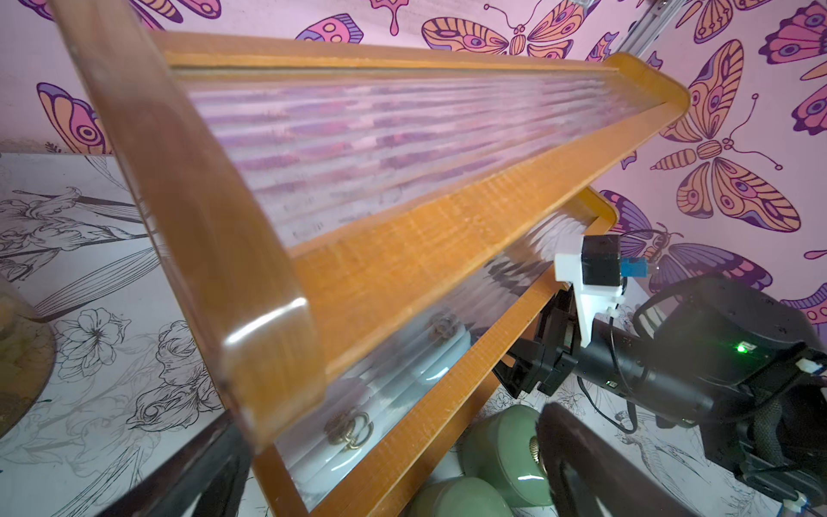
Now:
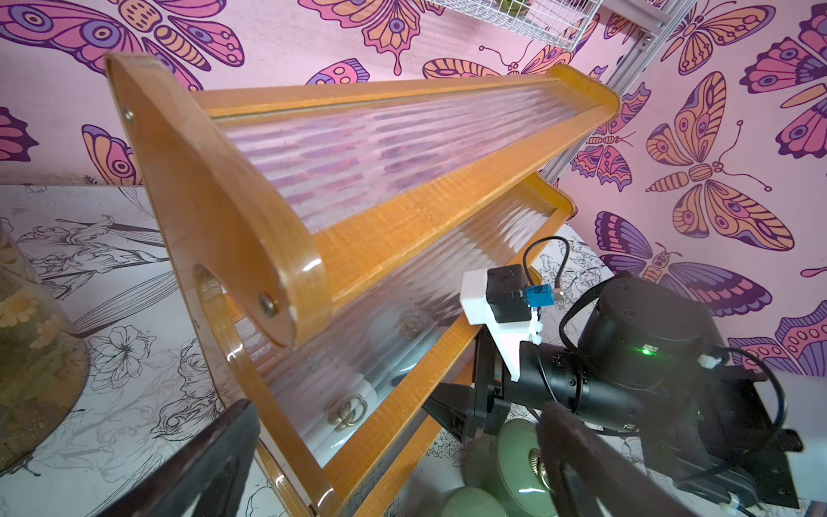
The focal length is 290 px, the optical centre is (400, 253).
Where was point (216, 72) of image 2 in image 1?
[188, 23]
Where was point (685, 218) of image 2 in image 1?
[690, 198]
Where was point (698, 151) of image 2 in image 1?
[709, 127]
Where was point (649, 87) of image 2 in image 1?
[661, 56]
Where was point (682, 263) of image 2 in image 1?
[683, 244]
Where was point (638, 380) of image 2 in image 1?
moved
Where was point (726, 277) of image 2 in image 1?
[727, 259]
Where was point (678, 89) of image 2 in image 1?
[692, 59]
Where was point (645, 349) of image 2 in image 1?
moved
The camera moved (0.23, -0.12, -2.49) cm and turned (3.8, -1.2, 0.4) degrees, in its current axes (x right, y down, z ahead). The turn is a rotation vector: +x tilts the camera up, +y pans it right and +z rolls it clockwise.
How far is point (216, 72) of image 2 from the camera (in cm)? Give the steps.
Same point in image 1: (188, 23)
Lens distortion: small, but non-square pixels can throw off triangulation
Depth by eye ≈ 38.8 cm
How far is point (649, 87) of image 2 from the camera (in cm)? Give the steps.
Same point in image 1: (661, 56)
Lens distortion: small, but non-square pixels can throw off triangulation
Depth by eye ≈ 64.5 cm
